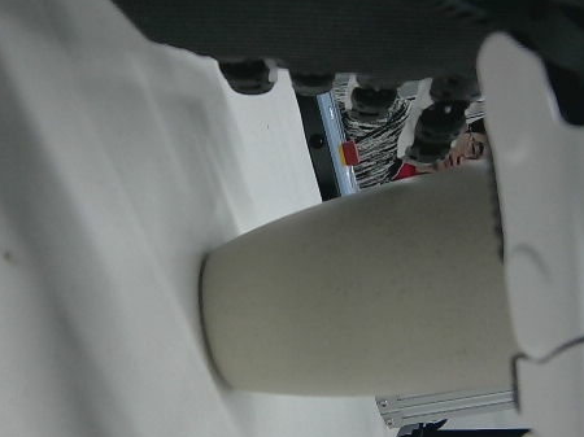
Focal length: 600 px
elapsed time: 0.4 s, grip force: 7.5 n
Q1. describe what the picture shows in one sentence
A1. a sideways close-up of a pale, tapered cup-like object on a white surface, with black and white gripper parts around it and a cluttered background.

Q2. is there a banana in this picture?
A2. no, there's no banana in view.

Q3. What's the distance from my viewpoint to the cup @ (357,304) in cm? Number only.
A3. 18.0

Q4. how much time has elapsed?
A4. 0.4 s

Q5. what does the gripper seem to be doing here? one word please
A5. grasping

